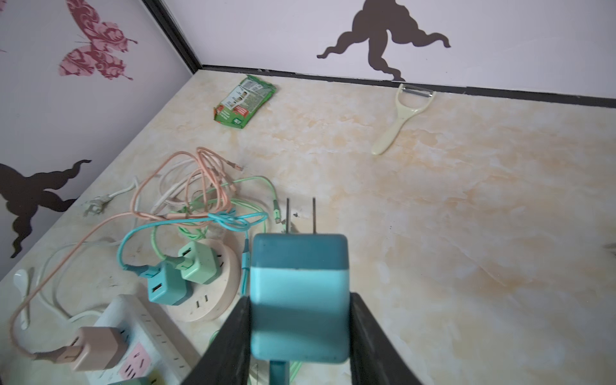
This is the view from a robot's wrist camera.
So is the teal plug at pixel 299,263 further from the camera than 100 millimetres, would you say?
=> no
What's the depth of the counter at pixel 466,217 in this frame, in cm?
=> 26.9
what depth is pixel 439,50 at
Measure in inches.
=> 14.8
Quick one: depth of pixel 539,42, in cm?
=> 31.0
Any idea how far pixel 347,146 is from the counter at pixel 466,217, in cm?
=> 19.2
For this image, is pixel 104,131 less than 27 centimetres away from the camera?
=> no
